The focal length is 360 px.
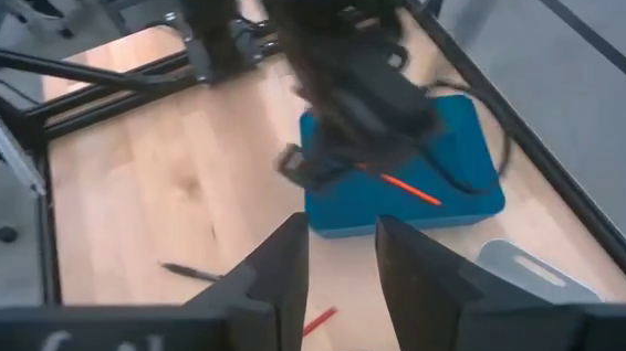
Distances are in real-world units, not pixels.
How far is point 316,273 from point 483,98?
1.303ft

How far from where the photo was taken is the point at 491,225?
0.508 metres

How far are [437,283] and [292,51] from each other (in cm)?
19.9

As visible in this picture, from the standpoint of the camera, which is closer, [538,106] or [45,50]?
[538,106]

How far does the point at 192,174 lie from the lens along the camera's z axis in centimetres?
58.8

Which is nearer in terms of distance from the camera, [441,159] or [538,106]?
[441,159]

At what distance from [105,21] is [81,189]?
1785 mm

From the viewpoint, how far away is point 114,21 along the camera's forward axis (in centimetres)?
182.0

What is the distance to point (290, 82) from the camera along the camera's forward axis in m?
0.654

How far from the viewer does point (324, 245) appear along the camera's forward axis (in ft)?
1.699

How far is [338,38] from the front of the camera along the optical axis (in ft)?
0.772

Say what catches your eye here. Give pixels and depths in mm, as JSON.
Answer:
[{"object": "tray", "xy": [466, 161], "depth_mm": 548}]

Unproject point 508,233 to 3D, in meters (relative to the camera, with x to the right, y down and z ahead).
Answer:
(0.273, 0.081, 0.502)

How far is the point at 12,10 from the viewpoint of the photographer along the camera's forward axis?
6.667 ft

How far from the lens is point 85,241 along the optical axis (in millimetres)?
552

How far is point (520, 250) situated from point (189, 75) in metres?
0.585

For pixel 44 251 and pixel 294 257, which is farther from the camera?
pixel 44 251

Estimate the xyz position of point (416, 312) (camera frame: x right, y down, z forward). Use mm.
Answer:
(22, 30, 77)
